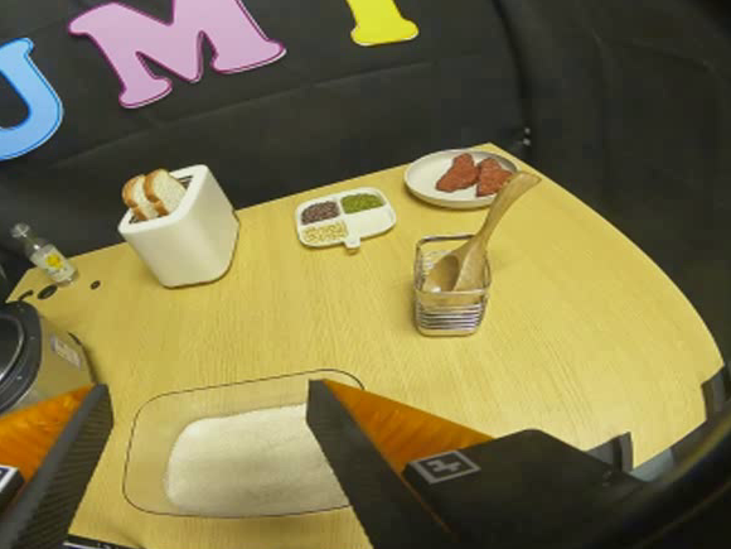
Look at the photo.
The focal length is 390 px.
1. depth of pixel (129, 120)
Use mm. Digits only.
594
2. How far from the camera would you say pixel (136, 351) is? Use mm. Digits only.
471
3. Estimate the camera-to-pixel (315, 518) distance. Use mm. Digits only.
278
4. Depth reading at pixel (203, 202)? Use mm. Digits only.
547
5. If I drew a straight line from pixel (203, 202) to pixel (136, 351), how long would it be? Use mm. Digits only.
282
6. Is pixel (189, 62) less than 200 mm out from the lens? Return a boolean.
false
